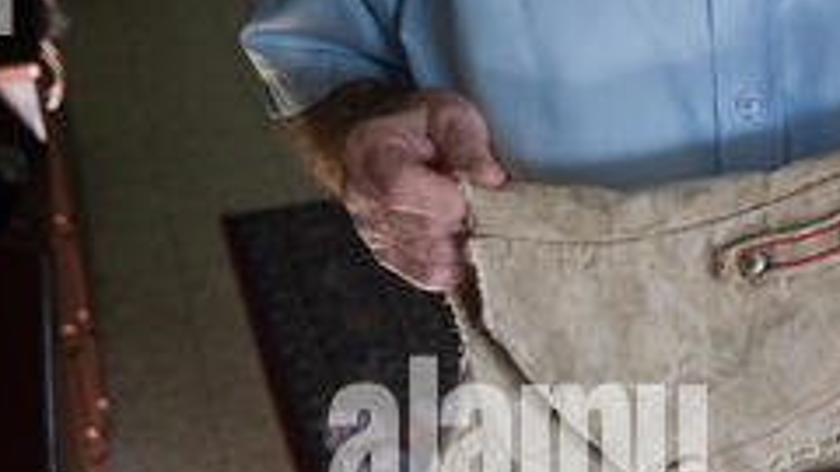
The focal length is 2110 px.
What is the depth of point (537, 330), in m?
1.246
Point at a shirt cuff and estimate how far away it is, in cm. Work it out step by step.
Position in the image: (309, 71)
Endpoints: (257, 68), (407, 78)
Size in pixels = sqrt((407 - 257)^2 + (78 - 68)^2) = 150 px
Physical size: about 10.2 cm
Distance from the camera = focal length * physical size / size in pixels = 2110 * 10.2 / 150 = 143.5 cm
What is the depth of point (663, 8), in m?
1.313
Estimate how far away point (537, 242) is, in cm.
122.9
